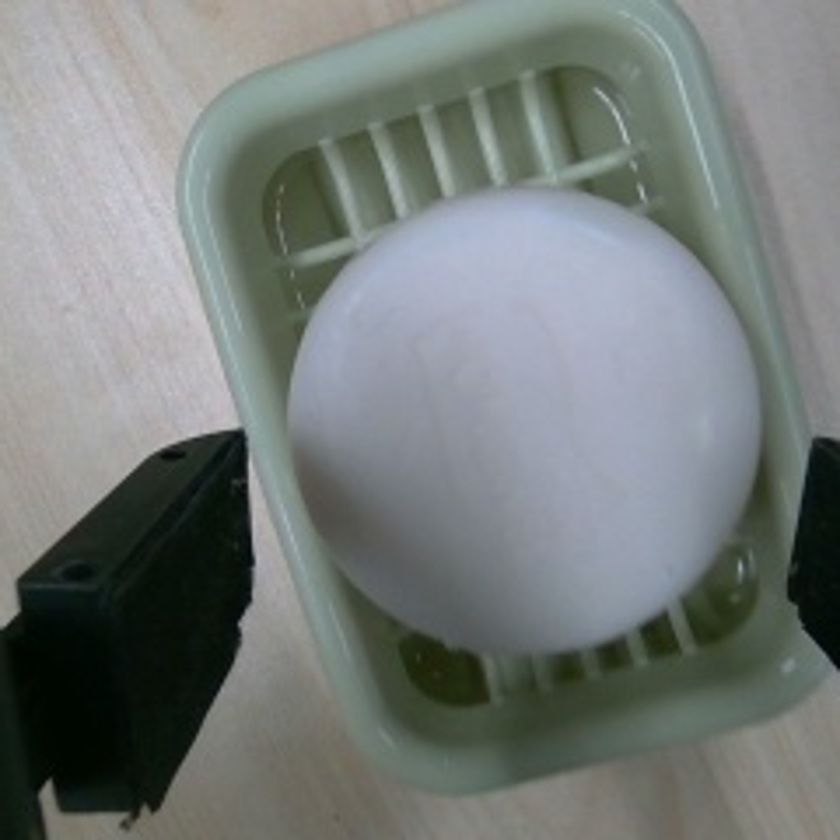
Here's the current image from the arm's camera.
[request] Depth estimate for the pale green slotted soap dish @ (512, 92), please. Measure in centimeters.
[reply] 13cm
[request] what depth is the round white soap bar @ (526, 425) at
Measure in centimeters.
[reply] 10cm
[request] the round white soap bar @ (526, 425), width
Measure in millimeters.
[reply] 62mm
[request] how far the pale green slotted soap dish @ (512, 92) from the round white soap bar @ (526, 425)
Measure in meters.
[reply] 0.07m
